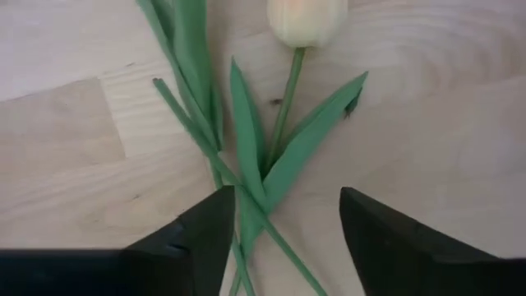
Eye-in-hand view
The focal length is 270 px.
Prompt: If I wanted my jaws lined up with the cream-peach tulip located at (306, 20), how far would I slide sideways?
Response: 0.7 centimeters to the right

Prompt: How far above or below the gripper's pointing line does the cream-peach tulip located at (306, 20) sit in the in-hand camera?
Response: 6.7 centimeters up

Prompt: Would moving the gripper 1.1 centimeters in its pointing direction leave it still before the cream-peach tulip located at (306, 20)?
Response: yes

